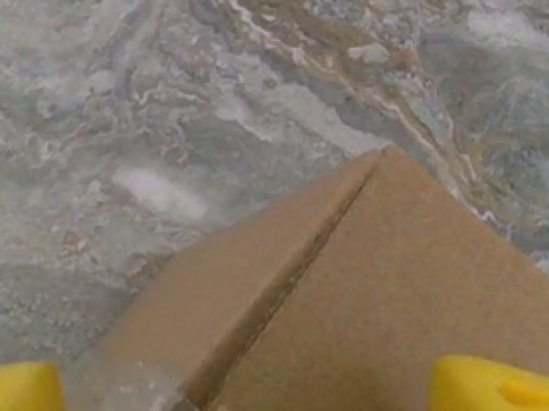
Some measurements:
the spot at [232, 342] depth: 11 centimeters
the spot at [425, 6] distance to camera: 31 centimeters
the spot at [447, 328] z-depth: 12 centimeters
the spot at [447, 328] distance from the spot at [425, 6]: 21 centimeters
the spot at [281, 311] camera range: 11 centimeters
